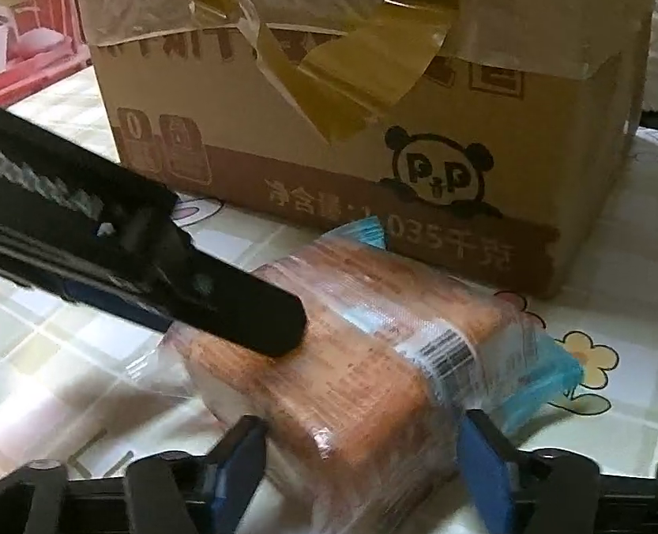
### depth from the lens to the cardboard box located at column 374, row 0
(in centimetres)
20.8 cm

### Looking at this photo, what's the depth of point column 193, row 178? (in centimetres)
33.9 cm

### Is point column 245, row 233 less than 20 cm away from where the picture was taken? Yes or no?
no

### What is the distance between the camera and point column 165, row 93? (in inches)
12.1 in

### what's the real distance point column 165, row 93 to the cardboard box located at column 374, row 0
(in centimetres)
14.5 cm

